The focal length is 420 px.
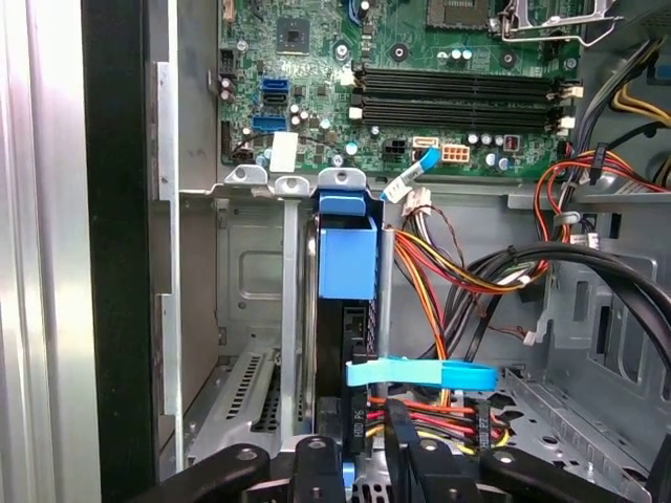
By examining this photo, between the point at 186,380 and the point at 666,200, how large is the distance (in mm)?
263

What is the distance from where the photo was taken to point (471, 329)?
0.323 meters

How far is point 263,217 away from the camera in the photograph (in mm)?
309

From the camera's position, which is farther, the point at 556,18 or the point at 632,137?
the point at 632,137

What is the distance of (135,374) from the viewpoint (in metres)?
0.142

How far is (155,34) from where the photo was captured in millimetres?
133

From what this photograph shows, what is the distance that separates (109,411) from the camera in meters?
0.143

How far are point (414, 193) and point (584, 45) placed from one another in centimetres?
14.6

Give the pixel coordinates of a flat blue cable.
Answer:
(419, 371)

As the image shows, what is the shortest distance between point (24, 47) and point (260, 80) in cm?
17.4

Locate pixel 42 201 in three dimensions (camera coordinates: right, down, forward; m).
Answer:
(-0.220, -0.042, 0.307)

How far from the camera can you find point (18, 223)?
0.308 metres

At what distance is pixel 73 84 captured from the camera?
0.980ft

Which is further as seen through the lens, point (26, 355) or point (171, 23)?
point (26, 355)

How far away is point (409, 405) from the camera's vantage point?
16.7 cm

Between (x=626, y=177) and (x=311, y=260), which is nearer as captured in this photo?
(x=311, y=260)

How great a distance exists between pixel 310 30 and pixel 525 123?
162mm

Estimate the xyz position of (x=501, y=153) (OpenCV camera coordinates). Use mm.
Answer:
(119, -74, 295)

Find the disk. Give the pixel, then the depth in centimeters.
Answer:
(346, 263), 15.7 centimeters
